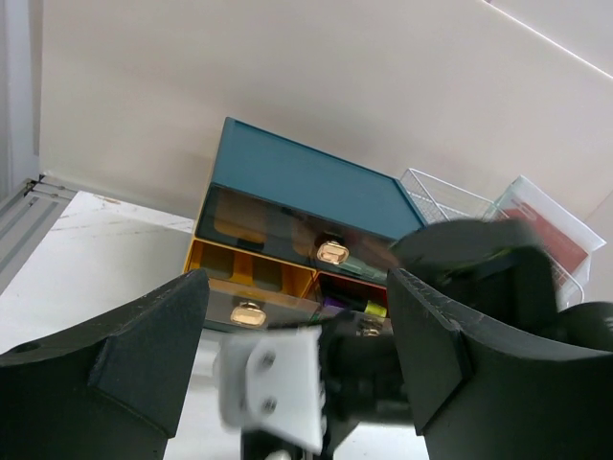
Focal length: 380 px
> Pixel (108, 335) is less than 100 mm from camera, true? (Y/N)
Y
> What's the camera depth reading for pixel (101, 303)?
roughly 501 mm
> Quick one: depth of pixel (139, 73)?
roughly 612 mm
> For this image, is pixel (121, 327) less than 40 mm away from the camera? (Y/N)
N
